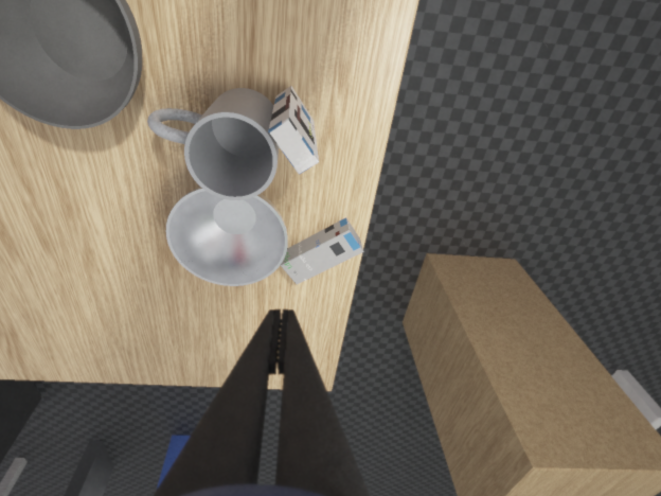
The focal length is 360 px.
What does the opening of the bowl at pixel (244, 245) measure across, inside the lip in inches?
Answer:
4.6
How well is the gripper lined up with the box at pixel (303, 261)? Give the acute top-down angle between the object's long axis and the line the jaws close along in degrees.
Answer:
32
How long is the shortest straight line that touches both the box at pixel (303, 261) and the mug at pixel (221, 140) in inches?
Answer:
4.3
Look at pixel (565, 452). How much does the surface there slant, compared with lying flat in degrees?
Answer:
90
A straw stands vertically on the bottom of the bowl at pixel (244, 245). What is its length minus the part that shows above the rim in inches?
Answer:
1.9
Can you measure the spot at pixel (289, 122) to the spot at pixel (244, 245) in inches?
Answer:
8.0
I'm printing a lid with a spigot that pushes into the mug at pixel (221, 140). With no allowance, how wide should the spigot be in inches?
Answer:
2.5
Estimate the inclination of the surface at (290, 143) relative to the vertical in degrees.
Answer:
90
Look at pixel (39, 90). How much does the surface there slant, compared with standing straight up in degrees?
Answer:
27
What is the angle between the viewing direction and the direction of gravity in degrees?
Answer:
36
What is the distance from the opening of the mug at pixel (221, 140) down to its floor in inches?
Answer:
3.3
